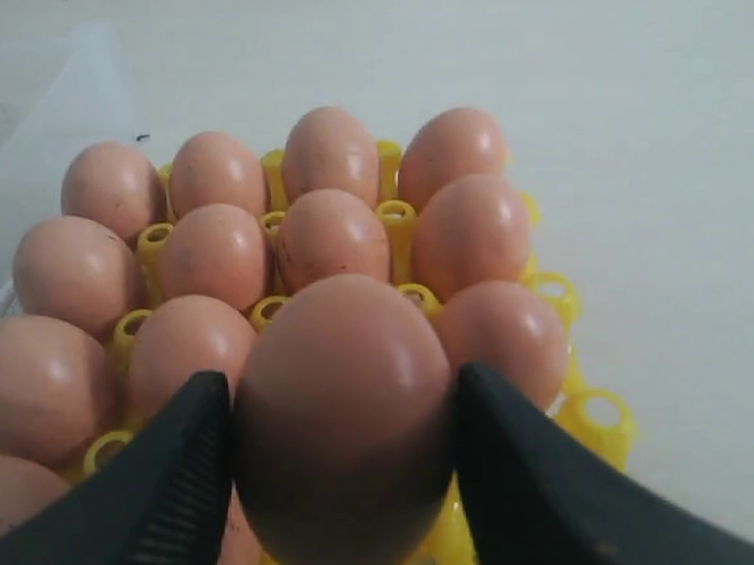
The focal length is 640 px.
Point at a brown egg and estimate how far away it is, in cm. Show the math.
Pixel: (342, 420)
Edges: (236, 425), (447, 425)
Size in pixels = 447 - 236 = 211 px
True size ≈ 3.6 cm
Distance from the camera = focal length · true size / size in pixels = 640 · 3.6 / 211 = 10.9 cm
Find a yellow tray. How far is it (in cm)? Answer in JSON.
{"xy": [597, 423], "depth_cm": 19.4}
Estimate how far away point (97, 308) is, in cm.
22.6
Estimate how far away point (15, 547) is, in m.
0.07
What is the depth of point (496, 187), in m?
0.23
